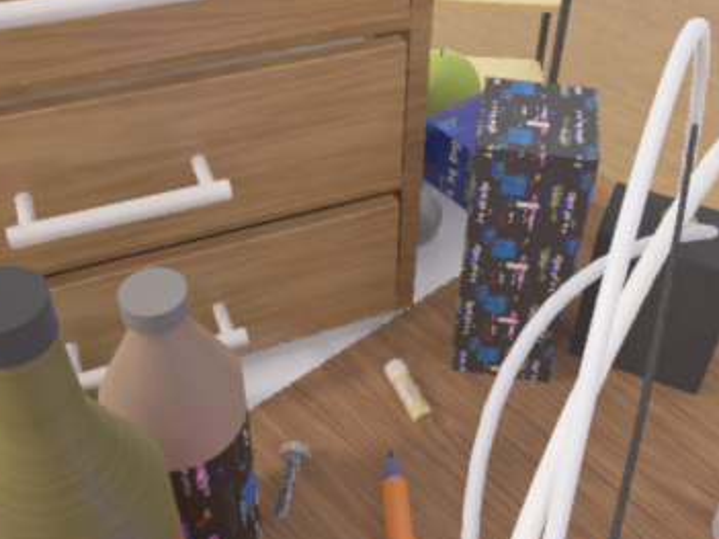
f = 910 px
What's the depth to the bolt at [293, 462]?
595 mm.
Give me the range from the camera to the battery at [408, 392].
632 mm.
i need the depth for the spot at [66, 150]
490 mm.
Compare the depth of the marker at [398, 527] and the bottle at [189, 423]. Which is farther?
The marker.
Distance of the spot at [23, 226] from the lens?
477 mm.
What distance is the spot at [679, 316] from the camera at?
602 mm.
Which is further into the scene, the spot at [627, 304] or the spot at [357, 156]?
The spot at [357, 156].
how far away is the spot at [201, 228] from the camera in this shot
560 mm.
